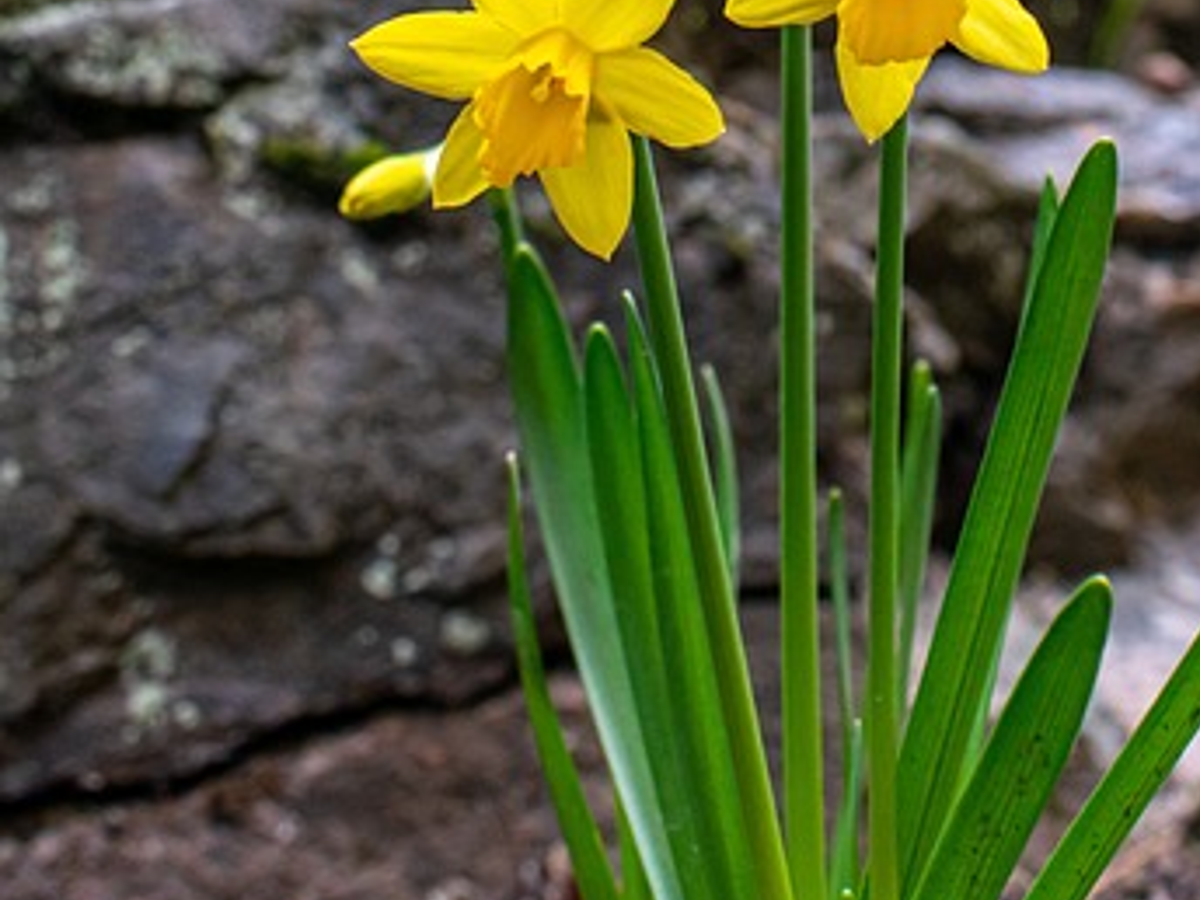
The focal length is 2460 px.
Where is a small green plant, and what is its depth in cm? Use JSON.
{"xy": [650, 483], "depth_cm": 35.5}
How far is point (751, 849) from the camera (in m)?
0.34
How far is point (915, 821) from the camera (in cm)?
34.6
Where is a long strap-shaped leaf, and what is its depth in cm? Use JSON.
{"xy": [608, 647], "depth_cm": 40.4}
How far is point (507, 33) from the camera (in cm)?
32.4
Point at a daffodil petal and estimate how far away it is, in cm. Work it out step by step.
Pixel: (437, 50)
Edges: (354, 50), (511, 50)
Span in the image = 511 − 354 = 157 px
True span ≈ 2.1 cm
Distance from the camera = focal length × true span / span in the image = 2460 × 2.1 / 157 = 32.9 cm
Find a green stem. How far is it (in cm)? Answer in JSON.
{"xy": [730, 695], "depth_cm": 33.3}
